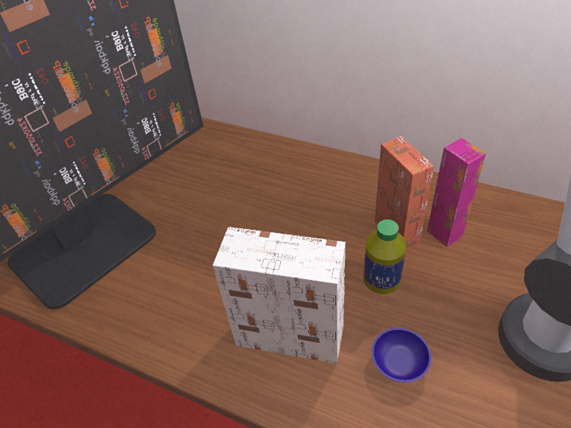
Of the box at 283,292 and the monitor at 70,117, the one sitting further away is the monitor.
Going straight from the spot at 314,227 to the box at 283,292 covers 12 inches.
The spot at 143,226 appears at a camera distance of 36 inches.
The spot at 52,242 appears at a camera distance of 36 inches.
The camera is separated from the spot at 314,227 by 35 inches.
